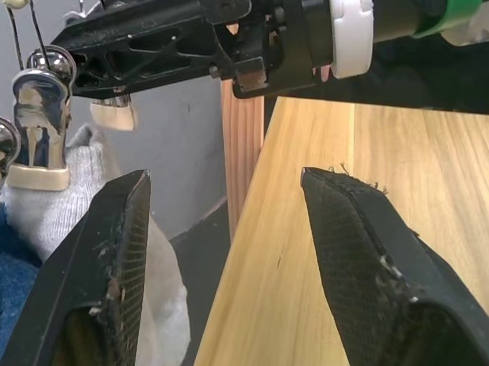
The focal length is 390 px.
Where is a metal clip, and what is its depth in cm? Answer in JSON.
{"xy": [42, 86], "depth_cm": 11.6}
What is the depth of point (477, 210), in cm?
32.9
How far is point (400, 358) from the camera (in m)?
0.06
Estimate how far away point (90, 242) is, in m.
0.07
